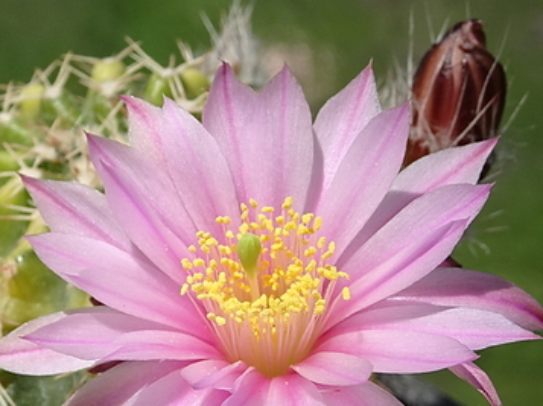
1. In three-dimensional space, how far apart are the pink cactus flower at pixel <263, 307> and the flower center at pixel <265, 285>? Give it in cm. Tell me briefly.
Around 0.5cm, point to point.
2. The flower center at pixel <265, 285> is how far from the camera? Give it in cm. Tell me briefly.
I'd estimate 14.0cm.
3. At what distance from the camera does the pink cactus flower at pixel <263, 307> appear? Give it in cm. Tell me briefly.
Depth: 13.6cm.
